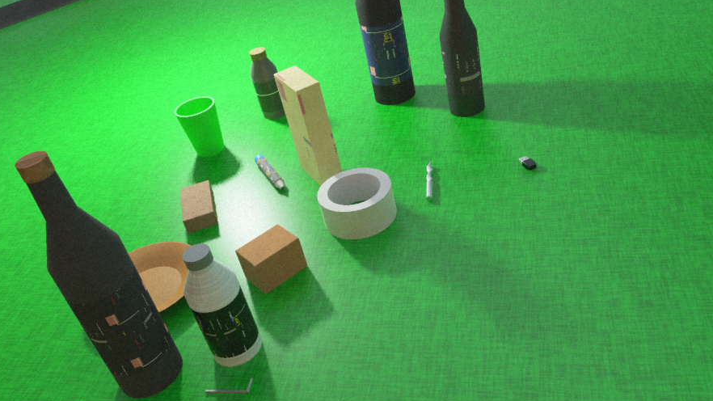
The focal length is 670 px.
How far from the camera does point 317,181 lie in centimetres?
105.4

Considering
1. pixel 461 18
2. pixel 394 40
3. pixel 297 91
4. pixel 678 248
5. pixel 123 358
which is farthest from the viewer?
pixel 394 40

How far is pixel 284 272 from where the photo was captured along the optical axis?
87.5 cm

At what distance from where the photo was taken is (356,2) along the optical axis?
1.137 metres

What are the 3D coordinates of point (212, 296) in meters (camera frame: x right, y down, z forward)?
(-0.154, 0.102, 0.719)

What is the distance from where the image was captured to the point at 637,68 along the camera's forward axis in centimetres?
114.7

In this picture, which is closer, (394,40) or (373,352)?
(373,352)

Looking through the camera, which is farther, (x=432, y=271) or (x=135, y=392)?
(x=432, y=271)

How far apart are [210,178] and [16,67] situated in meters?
1.050

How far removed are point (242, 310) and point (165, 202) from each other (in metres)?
0.419

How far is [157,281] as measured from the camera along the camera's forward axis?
0.930m

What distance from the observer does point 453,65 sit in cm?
108.2

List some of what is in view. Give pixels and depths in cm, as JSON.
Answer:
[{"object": "box", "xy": [309, 124], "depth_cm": 97.7}, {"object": "bottle", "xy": [265, 84], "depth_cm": 123.3}]

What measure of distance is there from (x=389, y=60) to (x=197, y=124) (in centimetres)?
34.9

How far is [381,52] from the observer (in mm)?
1164

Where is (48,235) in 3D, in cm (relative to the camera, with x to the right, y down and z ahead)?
(-30.1, 3.4, 65.8)

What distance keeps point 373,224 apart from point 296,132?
0.723 feet

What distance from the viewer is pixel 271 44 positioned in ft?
5.253
